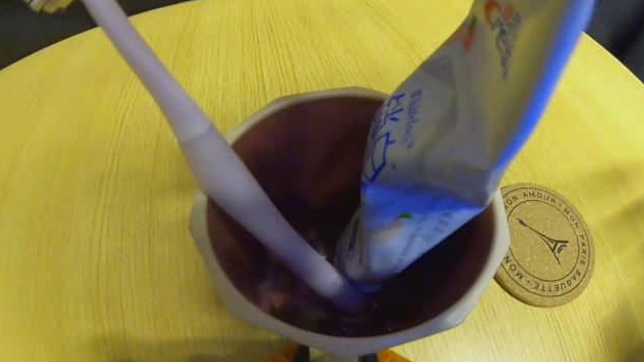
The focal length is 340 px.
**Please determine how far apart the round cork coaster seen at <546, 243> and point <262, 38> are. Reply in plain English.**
The distance is about 0.302 meters.

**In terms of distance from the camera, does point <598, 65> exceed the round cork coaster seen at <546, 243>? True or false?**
true

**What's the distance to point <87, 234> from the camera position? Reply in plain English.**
Roughly 0.170 meters from the viewpoint.

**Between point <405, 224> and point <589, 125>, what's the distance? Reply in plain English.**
Roughly 0.304 meters in a straight line.

